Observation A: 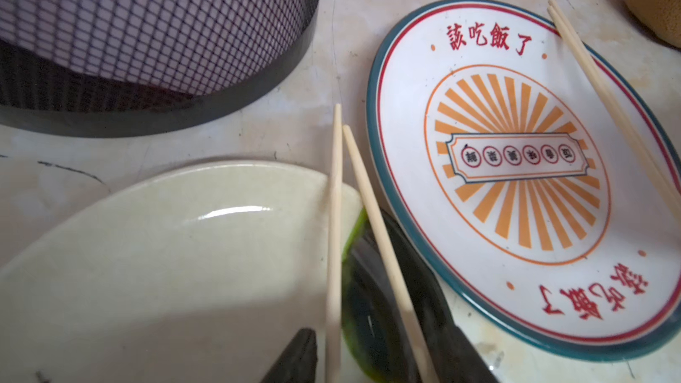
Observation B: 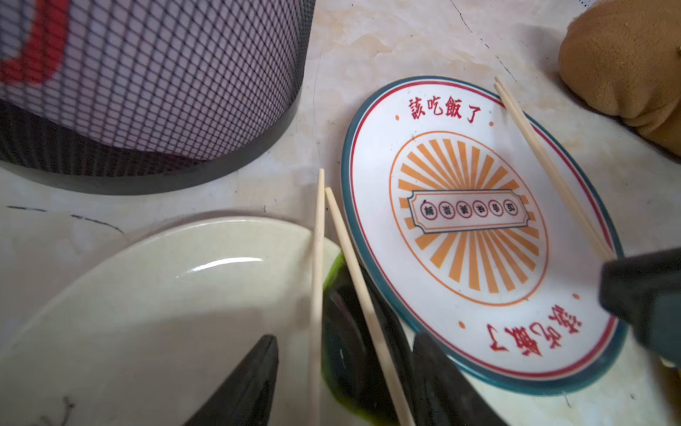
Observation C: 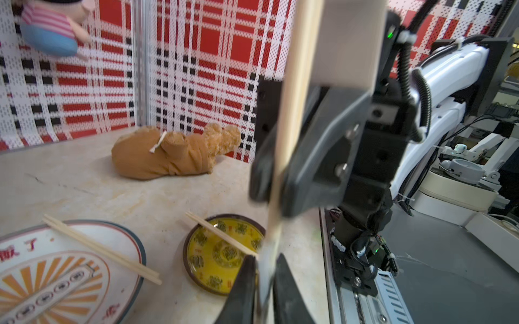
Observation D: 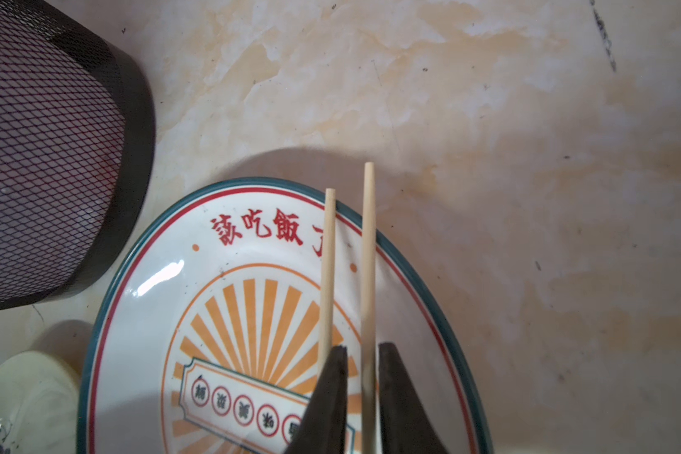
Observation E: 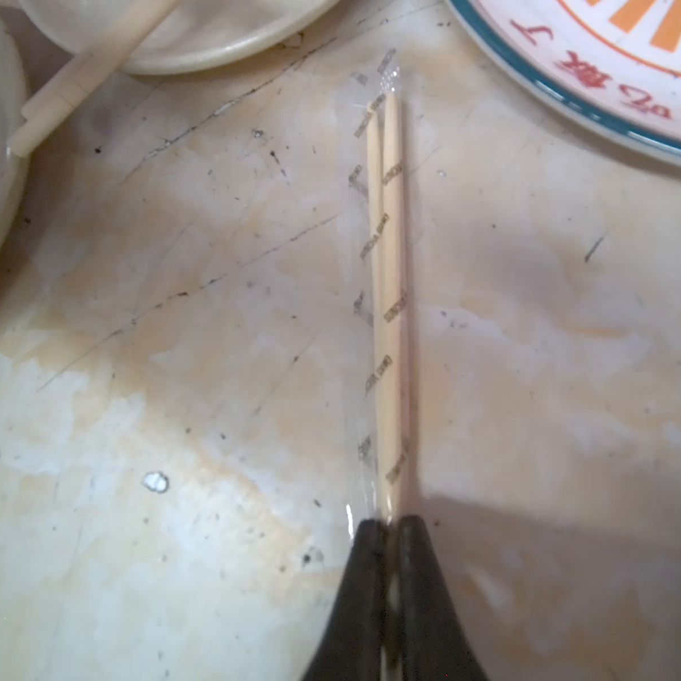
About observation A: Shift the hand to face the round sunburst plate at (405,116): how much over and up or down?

1.5 centimeters to the right / 4.9 centimeters up

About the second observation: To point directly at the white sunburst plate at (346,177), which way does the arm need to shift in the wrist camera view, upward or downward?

up

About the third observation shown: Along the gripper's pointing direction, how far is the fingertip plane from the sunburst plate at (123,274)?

8.6 centimeters

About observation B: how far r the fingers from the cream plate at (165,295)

7.9 centimeters

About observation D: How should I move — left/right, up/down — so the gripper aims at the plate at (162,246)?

10.6 centimeters to the left / 0.5 centimeters up

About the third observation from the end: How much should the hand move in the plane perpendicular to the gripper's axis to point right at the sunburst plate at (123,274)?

18.0 centimeters to the left / 14.3 centimeters down

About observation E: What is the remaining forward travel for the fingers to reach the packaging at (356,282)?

4.9 centimeters

